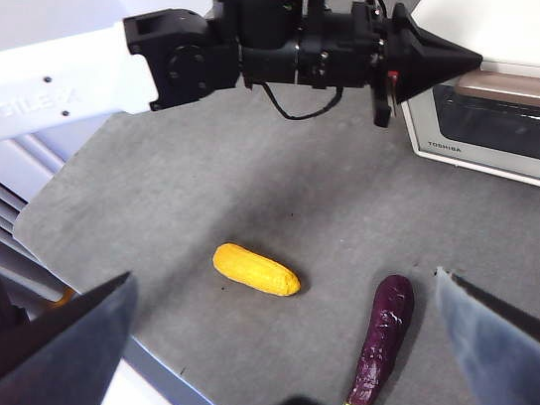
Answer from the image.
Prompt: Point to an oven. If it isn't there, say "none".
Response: (523, 128)

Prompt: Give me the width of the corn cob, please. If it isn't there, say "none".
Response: ~4.2 centimetres

